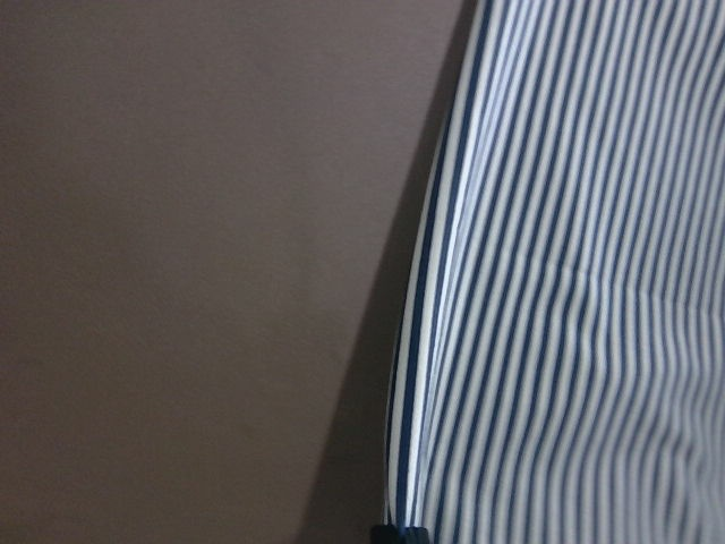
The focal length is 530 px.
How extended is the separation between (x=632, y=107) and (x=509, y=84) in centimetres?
5.8

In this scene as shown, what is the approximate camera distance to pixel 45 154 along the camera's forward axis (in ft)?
0.482

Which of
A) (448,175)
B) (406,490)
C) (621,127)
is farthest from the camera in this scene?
(621,127)

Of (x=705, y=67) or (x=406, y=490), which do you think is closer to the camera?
(x=406, y=490)

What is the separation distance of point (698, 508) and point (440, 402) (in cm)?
11.8

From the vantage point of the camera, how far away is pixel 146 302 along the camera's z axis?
155 mm

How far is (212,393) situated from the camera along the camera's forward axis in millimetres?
160

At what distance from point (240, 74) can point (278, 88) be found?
0.012 meters

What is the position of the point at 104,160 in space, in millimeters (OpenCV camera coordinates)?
(-74, -33, 152)

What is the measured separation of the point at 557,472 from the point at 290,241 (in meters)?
0.129

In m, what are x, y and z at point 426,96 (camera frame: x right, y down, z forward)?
(0.022, -0.061, 0.181)

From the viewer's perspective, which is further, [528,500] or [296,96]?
[528,500]

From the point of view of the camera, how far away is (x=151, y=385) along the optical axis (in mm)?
155

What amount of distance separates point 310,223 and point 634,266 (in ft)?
0.430

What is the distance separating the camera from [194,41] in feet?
0.523

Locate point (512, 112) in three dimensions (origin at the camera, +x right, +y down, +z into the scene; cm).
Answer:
(5.5, -6.0, 19.4)

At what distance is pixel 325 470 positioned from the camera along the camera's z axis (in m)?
0.170

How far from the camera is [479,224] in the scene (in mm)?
189

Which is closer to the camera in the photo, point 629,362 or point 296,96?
point 296,96

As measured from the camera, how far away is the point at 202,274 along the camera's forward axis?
15.9 centimetres

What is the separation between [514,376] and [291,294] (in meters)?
0.086

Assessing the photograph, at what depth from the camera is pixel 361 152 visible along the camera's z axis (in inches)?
6.85

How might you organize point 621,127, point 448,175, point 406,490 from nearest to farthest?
point 406,490, point 448,175, point 621,127
